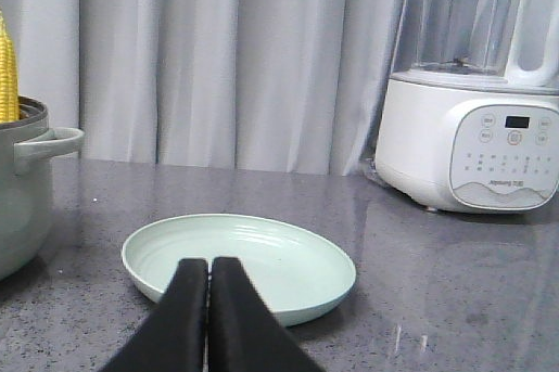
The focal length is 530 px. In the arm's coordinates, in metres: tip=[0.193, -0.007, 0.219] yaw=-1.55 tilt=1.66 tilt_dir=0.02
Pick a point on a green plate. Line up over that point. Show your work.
Green plate: at (288, 269)
Going straight down, the gripper lands: below the picture
Gap right in the picture: about 0.081 m
Gap up in the picture: about 0.328 m
Picture right, in the arm's axes = (cos(yaw), sin(yaw)) = (cos(-1.55), sin(-1.55)) = (0.021, -1.000)
Picture up, in the arm's axes = (-sin(yaw), cos(yaw)) = (1.000, 0.021)
Move = gap right * picture right + gap up * picture up = 0.081 * (0.021, -1.000) + 0.328 * (1.000, 0.021) = (0.330, -0.074) m
Target = tip + move = (0.193, -0.007) + (0.330, -0.074) = (0.523, -0.081) m
Distance to move = sqrt(0.330^2 + (-0.074)^2) = 0.338 m
Lined up already (within 0.02 m)? 0.338 >= 0.02, so no
